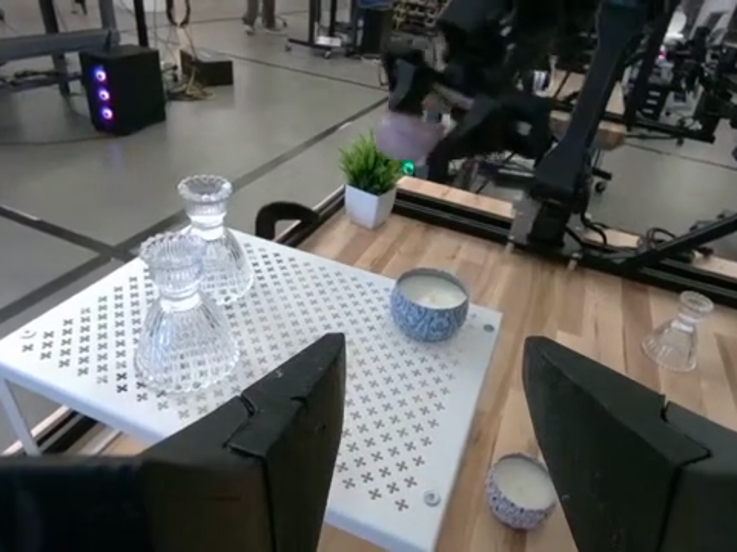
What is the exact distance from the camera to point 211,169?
3105 millimetres

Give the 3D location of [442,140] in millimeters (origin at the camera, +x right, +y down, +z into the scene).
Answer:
(66, -120, 440)

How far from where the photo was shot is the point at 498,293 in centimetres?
74.1

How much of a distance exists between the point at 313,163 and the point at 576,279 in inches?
107.69

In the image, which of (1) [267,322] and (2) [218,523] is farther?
(1) [267,322]

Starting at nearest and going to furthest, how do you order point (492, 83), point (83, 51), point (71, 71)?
1. point (492, 83)
2. point (83, 51)
3. point (71, 71)

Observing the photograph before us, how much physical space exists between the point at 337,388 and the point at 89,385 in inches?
11.41

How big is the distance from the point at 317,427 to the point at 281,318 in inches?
12.81

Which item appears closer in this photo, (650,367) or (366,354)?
(366,354)

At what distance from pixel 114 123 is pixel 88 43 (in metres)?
0.567

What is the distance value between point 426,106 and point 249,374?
1.025 ft

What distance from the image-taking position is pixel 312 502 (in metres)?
0.081

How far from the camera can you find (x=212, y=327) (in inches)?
13.48

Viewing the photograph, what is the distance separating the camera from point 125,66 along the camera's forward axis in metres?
3.322

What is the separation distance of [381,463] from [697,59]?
2.181 metres

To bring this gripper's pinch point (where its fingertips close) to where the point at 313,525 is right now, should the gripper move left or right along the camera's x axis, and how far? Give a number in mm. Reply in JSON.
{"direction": "left", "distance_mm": 24}

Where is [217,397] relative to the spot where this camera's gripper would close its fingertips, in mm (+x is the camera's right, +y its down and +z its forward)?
(-113, 59, 218)

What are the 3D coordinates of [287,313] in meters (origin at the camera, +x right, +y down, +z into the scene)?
(-0.065, 0.031, 0.408)

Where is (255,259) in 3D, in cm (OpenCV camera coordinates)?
(-10.5, -1.5, 47.0)

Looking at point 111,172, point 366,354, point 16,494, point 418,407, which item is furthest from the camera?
point 111,172

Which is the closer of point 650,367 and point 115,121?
point 650,367

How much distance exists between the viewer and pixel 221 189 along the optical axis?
15.39 inches

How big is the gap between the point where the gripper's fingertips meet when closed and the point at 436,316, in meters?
0.268

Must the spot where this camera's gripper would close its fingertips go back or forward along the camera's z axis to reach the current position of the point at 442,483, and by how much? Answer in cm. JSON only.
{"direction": "forward", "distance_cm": 17.8}

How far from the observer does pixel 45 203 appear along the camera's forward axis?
2.565 m

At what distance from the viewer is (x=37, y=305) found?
1921 mm

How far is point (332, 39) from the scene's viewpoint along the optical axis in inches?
224.12
